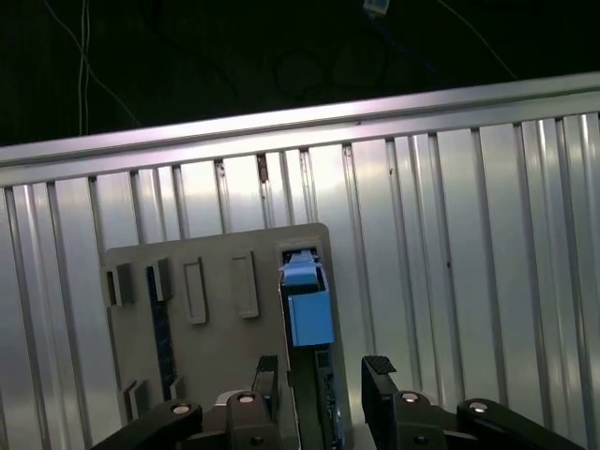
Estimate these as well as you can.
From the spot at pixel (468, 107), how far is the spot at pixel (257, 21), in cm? Roughly 101.2 cm
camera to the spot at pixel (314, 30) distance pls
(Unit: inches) Roughly 45.4 in
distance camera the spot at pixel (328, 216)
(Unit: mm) Roughly 347 mm
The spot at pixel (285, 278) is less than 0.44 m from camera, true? Yes
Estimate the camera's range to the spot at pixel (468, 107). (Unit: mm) Roughly 346 mm
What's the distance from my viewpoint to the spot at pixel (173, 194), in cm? Roughly 34.7 cm
